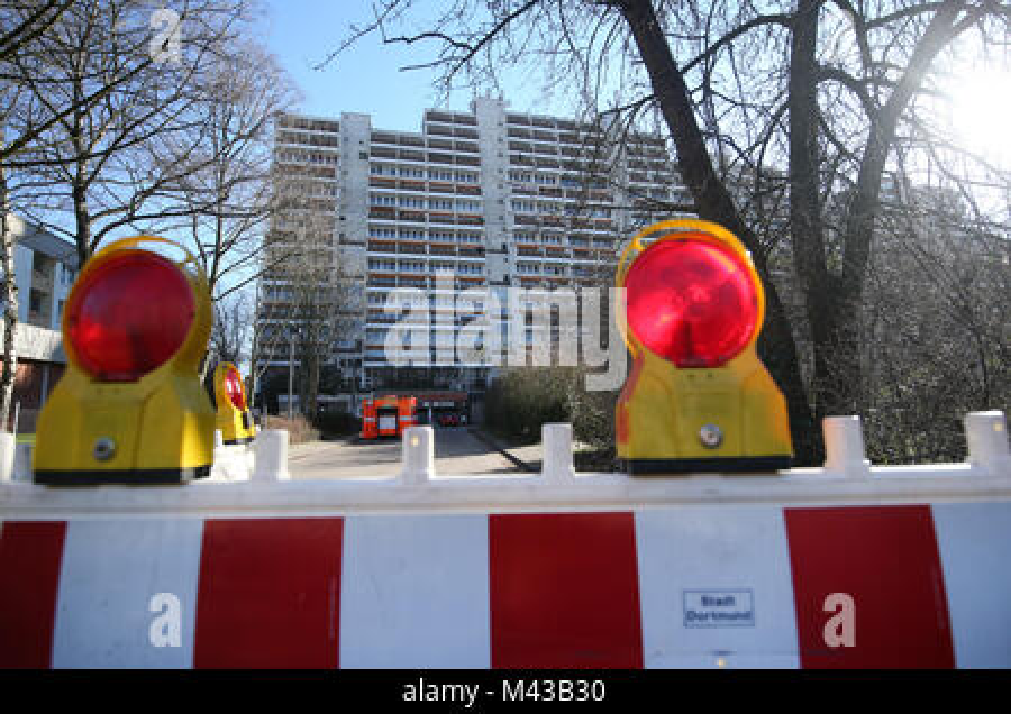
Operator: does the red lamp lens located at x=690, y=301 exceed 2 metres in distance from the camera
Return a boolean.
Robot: false
